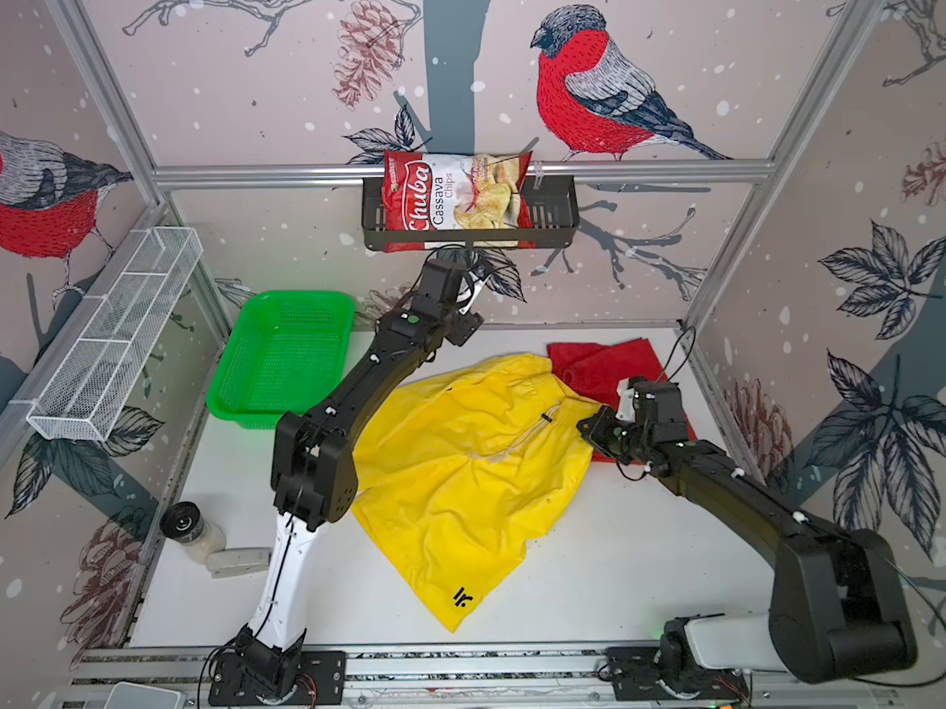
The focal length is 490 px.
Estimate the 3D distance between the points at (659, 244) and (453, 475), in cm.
70.0
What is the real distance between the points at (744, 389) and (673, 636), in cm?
62.1
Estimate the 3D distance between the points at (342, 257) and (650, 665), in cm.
96.7
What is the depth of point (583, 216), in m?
1.051
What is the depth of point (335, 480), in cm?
55.8
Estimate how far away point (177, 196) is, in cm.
99.1
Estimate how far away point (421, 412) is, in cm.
101.5
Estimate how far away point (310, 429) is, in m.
0.588
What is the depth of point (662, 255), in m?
1.126
